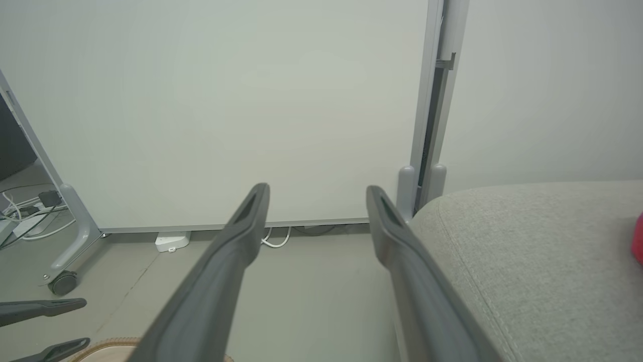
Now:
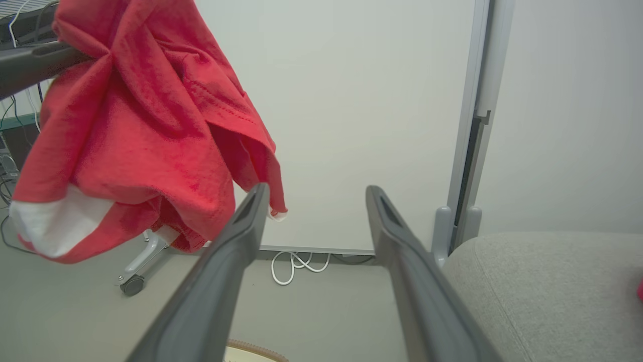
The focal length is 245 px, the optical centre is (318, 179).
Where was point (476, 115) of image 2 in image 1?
[440, 60]
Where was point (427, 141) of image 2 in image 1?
[386, 92]
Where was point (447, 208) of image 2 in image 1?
[410, 167]
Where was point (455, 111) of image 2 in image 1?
[416, 54]
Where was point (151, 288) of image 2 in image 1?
[87, 285]
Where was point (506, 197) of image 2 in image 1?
[471, 152]
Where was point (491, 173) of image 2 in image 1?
[456, 126]
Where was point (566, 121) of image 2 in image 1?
[535, 63]
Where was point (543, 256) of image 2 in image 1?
[517, 213]
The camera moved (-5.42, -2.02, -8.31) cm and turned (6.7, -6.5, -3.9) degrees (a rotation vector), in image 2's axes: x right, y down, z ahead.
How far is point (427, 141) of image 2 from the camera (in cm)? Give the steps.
Same point in image 1: (386, 92)
Lens distortion: small
With the camera's turn undone = (386, 92) rotated by (-6.7, 6.5, 3.9) degrees = (419, 126)
Shift in y = 126 - 141 = -15 px
Pixels from centre = 126 - 179 = -53 px
Depth = (focal length * move down - pixels from centre * move ahead) / shift = (245 * (-2.02) - (-53) * (-8.31)) / (-15) = (-494.9 - 440.43) / (-15) = -935.33 / (-15) = 62.4 cm
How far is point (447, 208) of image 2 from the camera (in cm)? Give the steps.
Same point in image 1: (410, 167)
Lens distortion: small
With the camera's turn undone = (410, 167) rotated by (-6.7, 6.5, 3.9) degrees = (443, 203)
Shift in y = 203 - 208 = -5 px, too small to triangulate
Depth by eye: about 67.4 cm
